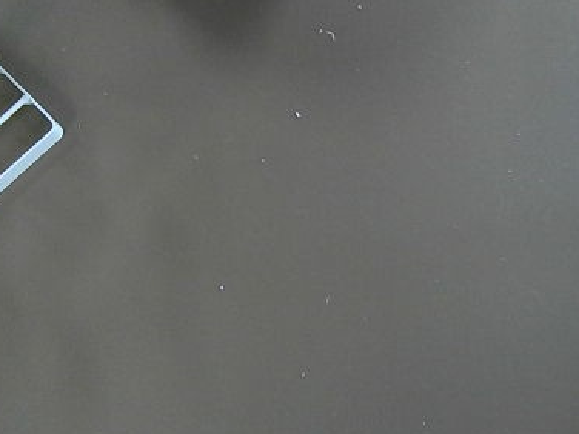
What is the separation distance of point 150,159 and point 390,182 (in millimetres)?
140

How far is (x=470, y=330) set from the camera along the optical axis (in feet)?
1.317

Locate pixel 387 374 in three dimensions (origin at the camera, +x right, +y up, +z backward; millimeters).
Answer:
(54, -87, -398)

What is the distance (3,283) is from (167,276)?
9.0cm

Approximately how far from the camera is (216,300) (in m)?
0.405

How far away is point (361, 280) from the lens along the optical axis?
1.334 ft

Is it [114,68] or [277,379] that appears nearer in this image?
[277,379]

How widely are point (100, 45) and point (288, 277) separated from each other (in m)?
0.180

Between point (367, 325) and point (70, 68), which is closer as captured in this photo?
point (367, 325)

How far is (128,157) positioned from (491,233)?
0.215 meters

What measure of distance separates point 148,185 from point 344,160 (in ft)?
0.374

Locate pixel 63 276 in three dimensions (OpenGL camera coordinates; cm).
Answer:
(-12.5, -3.3, -40.9)

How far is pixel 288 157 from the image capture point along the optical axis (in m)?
0.419

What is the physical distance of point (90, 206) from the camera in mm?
415

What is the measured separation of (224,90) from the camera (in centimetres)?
42.6

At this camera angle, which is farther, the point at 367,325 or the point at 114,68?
the point at 114,68

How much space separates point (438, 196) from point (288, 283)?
0.100 meters

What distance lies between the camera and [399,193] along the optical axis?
0.415 metres

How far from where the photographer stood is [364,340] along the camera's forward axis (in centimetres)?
40.1

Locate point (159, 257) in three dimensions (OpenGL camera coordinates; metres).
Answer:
(-0.073, -0.023, -0.410)

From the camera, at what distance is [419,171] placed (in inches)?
16.41
